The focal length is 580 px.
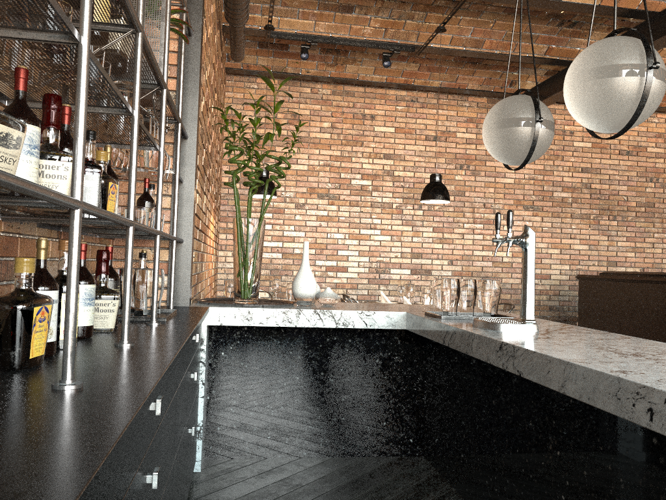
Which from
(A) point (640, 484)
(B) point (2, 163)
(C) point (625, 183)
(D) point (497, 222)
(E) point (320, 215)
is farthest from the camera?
(C) point (625, 183)

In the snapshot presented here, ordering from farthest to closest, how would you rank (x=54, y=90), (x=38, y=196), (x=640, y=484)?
(x=640, y=484)
(x=54, y=90)
(x=38, y=196)

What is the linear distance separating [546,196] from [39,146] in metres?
7.69

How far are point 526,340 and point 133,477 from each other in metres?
1.51

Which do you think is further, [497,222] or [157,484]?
[497,222]

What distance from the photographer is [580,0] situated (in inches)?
195

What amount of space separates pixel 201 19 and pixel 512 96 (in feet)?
5.67

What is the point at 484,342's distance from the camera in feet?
7.45

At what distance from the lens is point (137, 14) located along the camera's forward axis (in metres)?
1.69

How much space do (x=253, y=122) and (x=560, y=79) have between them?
4.81 metres

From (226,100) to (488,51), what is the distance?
3.25 metres

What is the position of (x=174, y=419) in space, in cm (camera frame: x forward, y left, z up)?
(192, 53, -56)

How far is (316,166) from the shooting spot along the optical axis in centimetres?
751

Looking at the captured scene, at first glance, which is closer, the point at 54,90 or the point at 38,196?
the point at 38,196

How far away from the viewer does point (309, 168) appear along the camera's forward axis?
7.49 metres

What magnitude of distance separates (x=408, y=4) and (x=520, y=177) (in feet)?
10.9

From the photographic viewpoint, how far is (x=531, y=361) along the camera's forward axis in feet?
6.25

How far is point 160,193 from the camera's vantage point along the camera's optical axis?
88.2 inches

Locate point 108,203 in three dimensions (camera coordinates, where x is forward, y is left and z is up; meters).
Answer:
(1.92, 0.75, 0.15)

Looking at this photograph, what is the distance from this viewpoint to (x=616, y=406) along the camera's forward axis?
147 centimetres

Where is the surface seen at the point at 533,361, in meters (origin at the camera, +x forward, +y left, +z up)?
(1.89, -0.66, -0.37)

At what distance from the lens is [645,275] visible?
5814 mm

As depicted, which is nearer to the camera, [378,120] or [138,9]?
[138,9]
